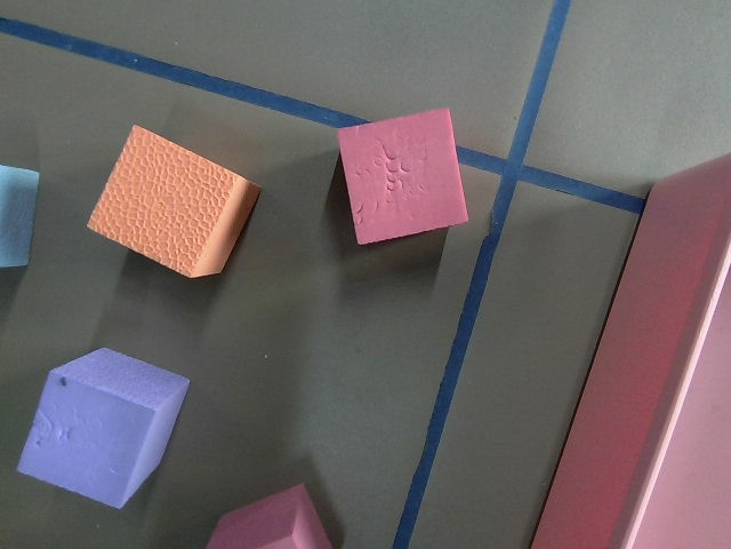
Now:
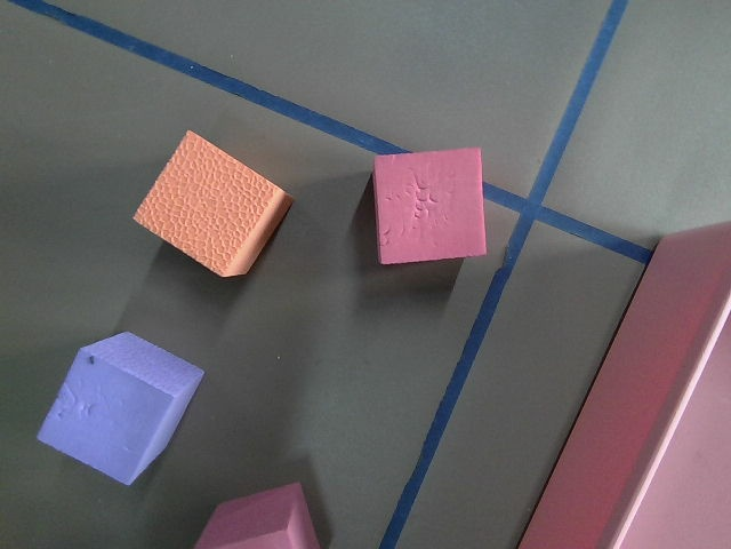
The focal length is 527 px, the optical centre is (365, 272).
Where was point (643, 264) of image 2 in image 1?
[637, 215]
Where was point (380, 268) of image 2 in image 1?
[361, 249]
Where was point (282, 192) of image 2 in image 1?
[244, 181]
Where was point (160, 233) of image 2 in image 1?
[118, 239]
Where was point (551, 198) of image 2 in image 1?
[532, 156]
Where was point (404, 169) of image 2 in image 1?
[371, 140]
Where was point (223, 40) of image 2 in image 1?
[165, 27]
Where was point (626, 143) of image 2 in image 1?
[605, 88]
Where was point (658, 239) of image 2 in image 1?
[650, 186]
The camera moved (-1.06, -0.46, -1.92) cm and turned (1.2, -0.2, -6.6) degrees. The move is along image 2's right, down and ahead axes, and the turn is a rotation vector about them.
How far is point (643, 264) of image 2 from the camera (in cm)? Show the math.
Same point in image 1: (637, 215)
Lens distortion: small
With the camera's turn undone = (637, 215) rotated by (-1.2, 0.2, 6.6) degrees = (643, 258)
Disparity in y = 258 - 264 = -6 px, too small to triangulate
Depth by eye ~ 35.2 cm
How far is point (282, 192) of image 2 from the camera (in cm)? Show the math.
Same point in image 1: (244, 181)
Lens distortion: small
With the camera's turn undone = (244, 181) rotated by (-1.2, 0.2, 6.6) degrees = (257, 179)
Disparity in x = 257 - 282 = -25 px
Pixels from centre = 257 - 365 = -108 px
Depth = (focal length * move right - pixels from centre * move ahead) / disparity = (527 * (-1.06) - (-108) * (-1.92)) / (-25) = (-558.62 - 207.36) / (-25) = -765.98 / (-25) = 30.6 cm
